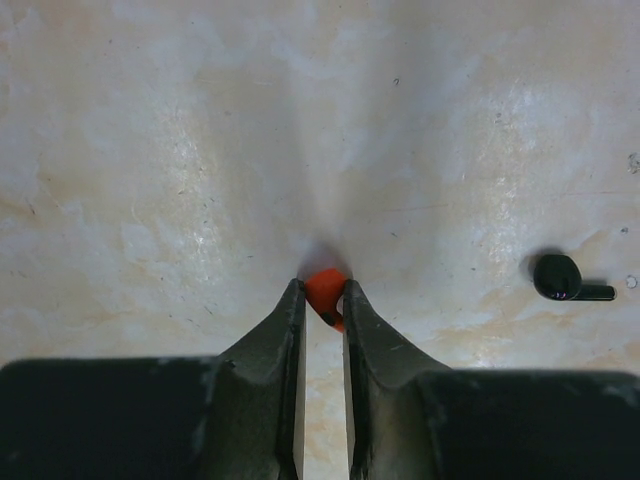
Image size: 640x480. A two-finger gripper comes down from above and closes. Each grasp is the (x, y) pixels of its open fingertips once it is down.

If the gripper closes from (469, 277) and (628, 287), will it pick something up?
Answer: Yes

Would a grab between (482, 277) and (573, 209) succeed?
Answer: No

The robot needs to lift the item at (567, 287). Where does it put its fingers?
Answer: [[508, 303], [599, 240]]

